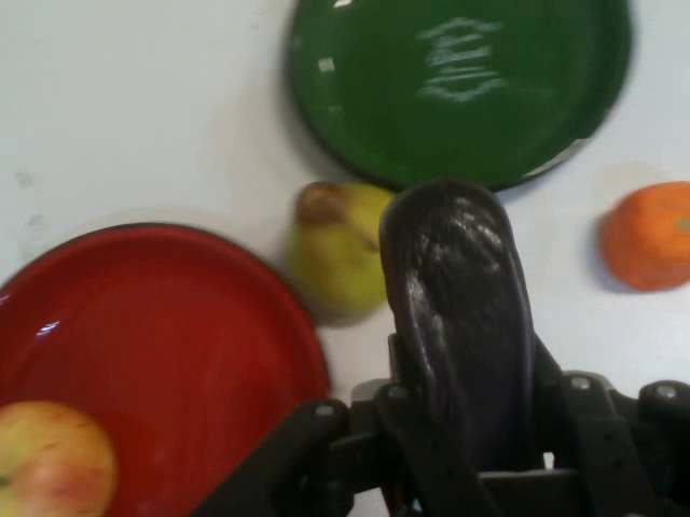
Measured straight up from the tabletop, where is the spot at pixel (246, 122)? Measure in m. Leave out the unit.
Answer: 0.000
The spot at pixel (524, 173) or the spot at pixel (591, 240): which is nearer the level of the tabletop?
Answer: spot at pixel (591, 240)
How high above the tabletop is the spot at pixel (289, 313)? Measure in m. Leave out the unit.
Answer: 0.031
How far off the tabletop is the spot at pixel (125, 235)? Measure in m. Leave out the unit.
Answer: 0.034
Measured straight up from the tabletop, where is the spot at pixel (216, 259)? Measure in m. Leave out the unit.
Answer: 0.023
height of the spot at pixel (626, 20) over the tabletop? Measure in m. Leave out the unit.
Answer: 0.023
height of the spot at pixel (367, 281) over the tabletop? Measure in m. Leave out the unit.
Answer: 0.053
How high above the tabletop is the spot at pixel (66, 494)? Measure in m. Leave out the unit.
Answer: 0.073
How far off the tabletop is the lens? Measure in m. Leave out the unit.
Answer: 0.398
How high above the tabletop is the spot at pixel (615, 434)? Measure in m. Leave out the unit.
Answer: 0.278
